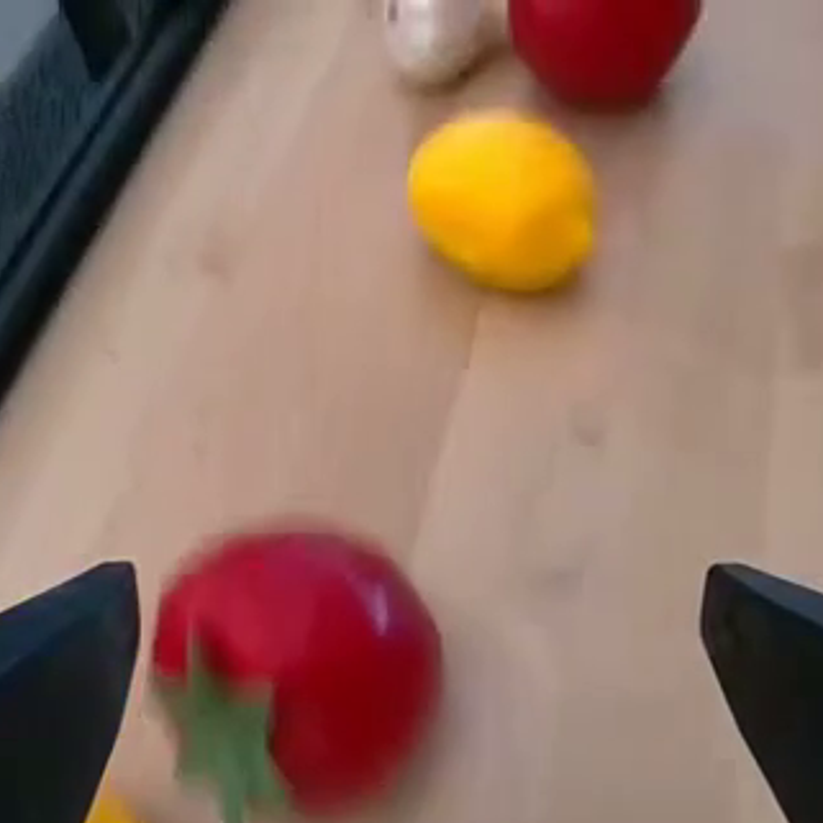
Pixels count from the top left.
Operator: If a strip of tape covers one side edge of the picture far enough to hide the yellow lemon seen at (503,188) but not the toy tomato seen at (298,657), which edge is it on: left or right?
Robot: right
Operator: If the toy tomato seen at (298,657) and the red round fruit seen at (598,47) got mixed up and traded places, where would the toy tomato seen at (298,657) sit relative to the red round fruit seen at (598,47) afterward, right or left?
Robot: right
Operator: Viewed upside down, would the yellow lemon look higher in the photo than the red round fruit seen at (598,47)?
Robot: yes
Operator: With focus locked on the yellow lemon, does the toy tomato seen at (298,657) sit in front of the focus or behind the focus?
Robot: in front of the focus
